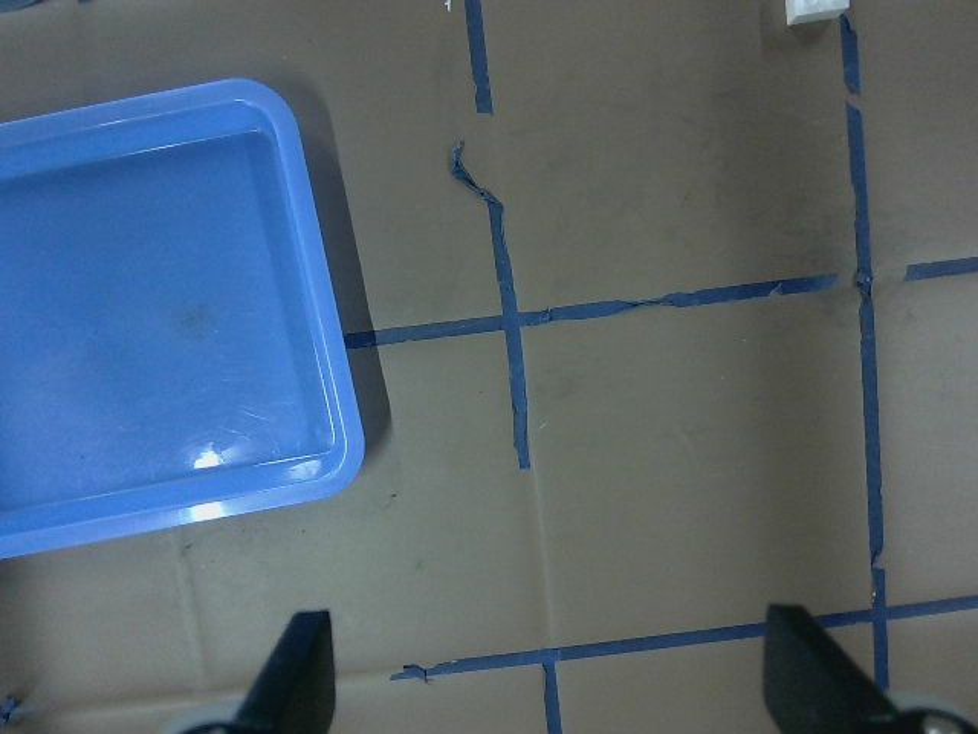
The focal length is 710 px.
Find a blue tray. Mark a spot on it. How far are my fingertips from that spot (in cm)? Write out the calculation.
Where the fingertips would meet: pixel (546, 627), depth: about 16.0 cm
Blue tray: pixel (178, 389), depth: about 47.3 cm
Ahead = object depth - fingertip depth = 47.3 - 16.0 = 31.3 cm
Right of the fingertips: about -22.6 cm
Down from the fingertips: about -4.2 cm
Distance = sqrt(ahead^2 + right^2 + down^2) = sqrt(31.3^2 + (-22.6)^2 + (-4.2)^2) = 38.8 cm
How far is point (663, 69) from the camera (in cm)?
45.0
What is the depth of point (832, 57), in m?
0.451
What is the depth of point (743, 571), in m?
0.496
